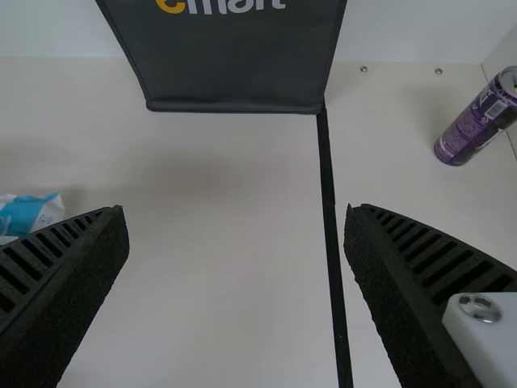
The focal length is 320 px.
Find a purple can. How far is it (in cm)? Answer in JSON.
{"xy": [477, 122], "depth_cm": 41.8}
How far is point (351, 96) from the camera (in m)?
0.562
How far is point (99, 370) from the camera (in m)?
0.377
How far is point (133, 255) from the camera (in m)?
0.437
